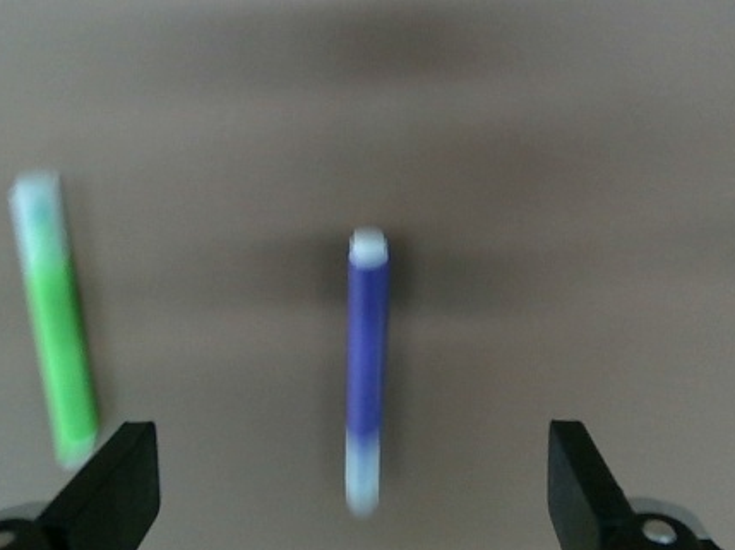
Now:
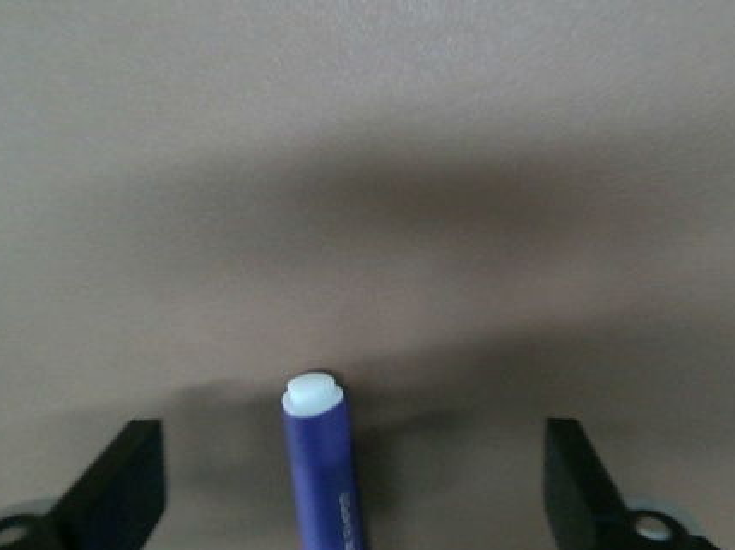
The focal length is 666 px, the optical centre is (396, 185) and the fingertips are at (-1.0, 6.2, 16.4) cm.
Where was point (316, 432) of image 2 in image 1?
[370, 281]
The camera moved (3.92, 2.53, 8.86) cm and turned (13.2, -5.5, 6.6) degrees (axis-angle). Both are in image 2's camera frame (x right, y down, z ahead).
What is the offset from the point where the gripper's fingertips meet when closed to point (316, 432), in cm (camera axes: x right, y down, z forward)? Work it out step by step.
Same point in image 1: (370, 281)
Lens distortion: small
Corrected for the turn = (370, 281) rotated by (-13.2, 5.5, -6.6) degrees = (456, 445)
Disparity in x = 456 − 316 = 140 px
Pixels from centre = 456 − 396 = 60 px
Depth = (focal length × move right − pixels from centre × move ahead) / disparity = (666 × 3.92 − 60 × 8.86) / 140 = (2610.72 − 531.6) / 140 = 2079.12 / 140 = 14.9 cm
Right of the camera = (x − centre x) × depth / focal length = (316 − 396) × 14.9 / 666 = -1.8 cm
Down from the camera = (y − centre y) × depth / focal length = (432 − 185) × 14.9 / 666 = 5.5 cm
Offset = (right, down, depth) − fingertips = (-1.8, 5.5, 14.9) − (-1.0, 6.2, 16.4) = (-0.8, -0.7, -1.5) cm
Between the fingers? yes
